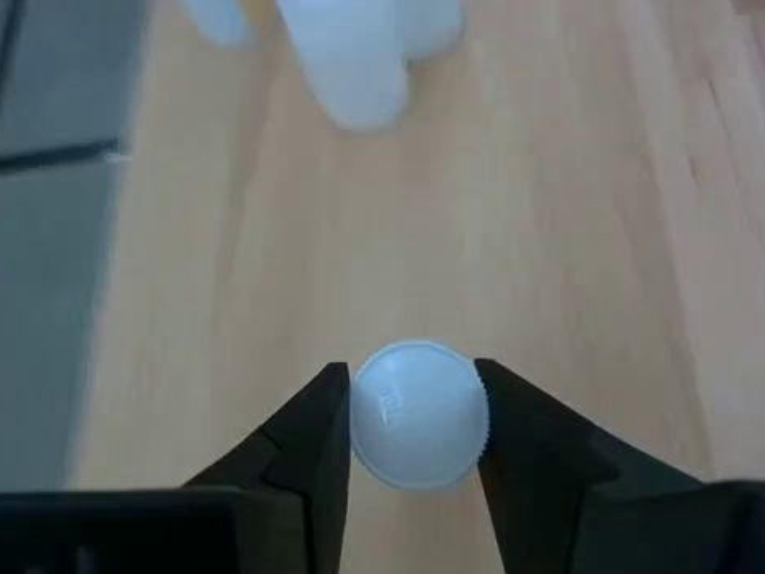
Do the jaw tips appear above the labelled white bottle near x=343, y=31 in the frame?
no
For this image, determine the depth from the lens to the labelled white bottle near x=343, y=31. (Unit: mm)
159
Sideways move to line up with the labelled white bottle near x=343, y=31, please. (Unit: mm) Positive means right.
-15
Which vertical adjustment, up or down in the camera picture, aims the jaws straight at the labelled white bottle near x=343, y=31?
up
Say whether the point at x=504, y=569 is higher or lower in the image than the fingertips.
lower
